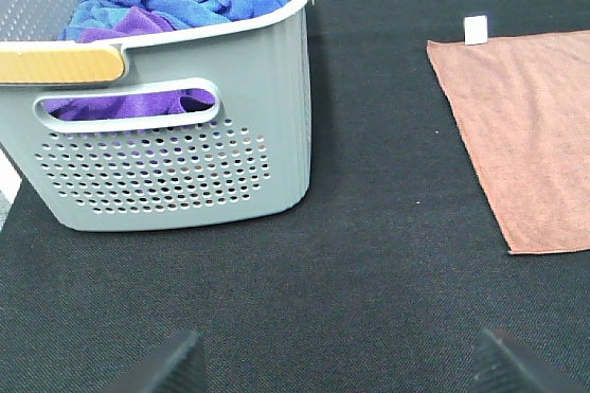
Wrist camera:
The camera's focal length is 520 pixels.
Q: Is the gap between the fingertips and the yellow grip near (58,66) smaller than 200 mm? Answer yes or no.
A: no
